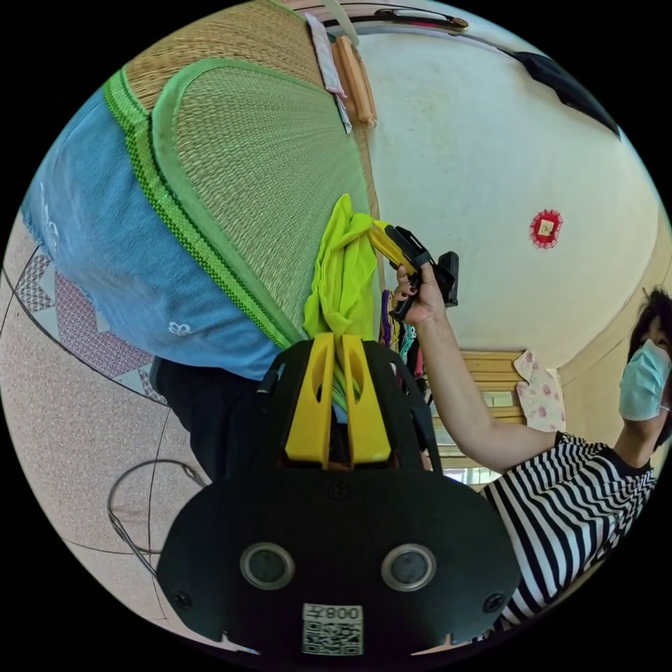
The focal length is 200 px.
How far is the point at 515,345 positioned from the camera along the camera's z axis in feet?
5.581

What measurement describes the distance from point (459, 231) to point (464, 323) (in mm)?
954

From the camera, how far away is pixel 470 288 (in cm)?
128.3

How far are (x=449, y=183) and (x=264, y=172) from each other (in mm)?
1101

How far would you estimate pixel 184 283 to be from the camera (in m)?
0.103

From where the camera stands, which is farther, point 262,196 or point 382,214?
point 382,214

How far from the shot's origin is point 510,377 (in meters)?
1.619

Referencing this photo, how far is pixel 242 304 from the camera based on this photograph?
0.130 m

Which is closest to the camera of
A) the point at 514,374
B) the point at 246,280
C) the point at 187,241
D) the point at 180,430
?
the point at 187,241

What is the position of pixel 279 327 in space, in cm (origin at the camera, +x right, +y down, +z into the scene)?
(-5.4, -1.2, 17.6)

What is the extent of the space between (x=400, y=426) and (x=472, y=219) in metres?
1.311

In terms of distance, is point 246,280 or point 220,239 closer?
point 220,239

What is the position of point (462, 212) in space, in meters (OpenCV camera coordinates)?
(0.700, -0.726, 0.842)

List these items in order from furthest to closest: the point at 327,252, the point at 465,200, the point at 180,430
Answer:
the point at 465,200, the point at 180,430, the point at 327,252

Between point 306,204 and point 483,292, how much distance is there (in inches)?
63.06

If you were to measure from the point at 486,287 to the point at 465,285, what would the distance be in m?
0.182

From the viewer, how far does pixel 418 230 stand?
3.376 feet

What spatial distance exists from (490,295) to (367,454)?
1761mm

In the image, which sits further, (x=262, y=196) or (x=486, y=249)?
(x=486, y=249)

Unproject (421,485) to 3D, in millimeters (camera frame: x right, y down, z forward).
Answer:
(25, 43, 46)

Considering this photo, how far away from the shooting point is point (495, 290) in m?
1.218

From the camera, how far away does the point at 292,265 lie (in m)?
0.197

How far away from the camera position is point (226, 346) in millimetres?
171
